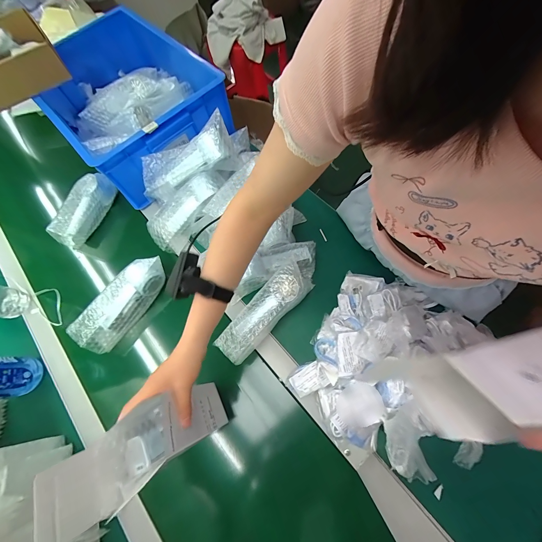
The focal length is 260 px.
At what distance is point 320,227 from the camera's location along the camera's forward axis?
58.2 cm

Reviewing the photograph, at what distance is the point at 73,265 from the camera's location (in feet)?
4.869

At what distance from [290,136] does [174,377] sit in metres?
0.319

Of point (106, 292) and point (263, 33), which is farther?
point (263, 33)

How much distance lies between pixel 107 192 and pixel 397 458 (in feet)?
2.677

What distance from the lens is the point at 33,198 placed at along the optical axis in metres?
1.237

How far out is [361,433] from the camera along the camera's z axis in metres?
0.405

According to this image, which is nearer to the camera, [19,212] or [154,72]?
[154,72]

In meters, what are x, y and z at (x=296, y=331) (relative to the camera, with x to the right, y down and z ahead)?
(0.057, 0.137, 0.577)

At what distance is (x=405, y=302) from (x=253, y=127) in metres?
1.307

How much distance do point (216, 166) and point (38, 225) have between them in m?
1.298

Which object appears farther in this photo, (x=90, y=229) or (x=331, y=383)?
(x=90, y=229)

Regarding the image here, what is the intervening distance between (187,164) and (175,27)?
1.524 metres

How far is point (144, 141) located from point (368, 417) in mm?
654

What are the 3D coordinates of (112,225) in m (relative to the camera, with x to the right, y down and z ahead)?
(-0.432, -0.125, 0.699)

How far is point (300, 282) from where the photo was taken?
47.8 cm

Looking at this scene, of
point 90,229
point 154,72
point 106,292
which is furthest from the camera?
point 154,72

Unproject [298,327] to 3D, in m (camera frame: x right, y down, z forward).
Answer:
(0.062, 0.127, 0.579)

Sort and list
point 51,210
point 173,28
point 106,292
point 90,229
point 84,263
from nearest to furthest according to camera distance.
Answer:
1. point 106,292
2. point 90,229
3. point 84,263
4. point 51,210
5. point 173,28

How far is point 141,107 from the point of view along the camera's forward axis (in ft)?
1.918

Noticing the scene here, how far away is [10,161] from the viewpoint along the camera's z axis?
112.6 centimetres

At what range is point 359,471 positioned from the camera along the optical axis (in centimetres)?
40.9

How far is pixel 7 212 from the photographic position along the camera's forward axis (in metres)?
1.160
